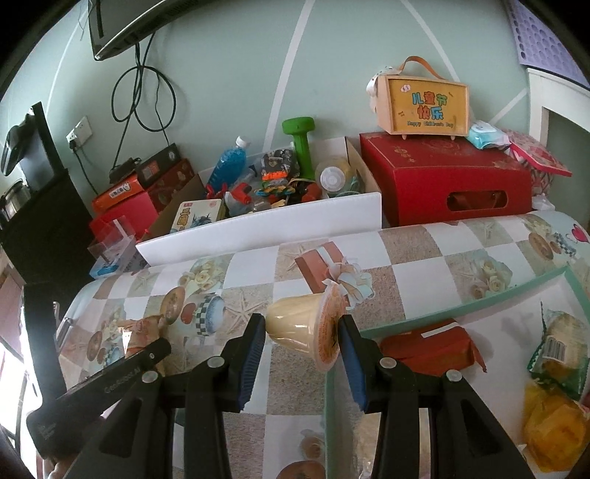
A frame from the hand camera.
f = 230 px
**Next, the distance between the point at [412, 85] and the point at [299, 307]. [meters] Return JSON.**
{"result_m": 0.459}

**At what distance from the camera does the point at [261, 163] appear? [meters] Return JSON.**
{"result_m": 0.457}

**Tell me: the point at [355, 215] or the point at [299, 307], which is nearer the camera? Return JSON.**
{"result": "point at [299, 307]"}

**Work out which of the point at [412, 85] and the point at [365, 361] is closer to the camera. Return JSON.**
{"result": "point at [365, 361]"}

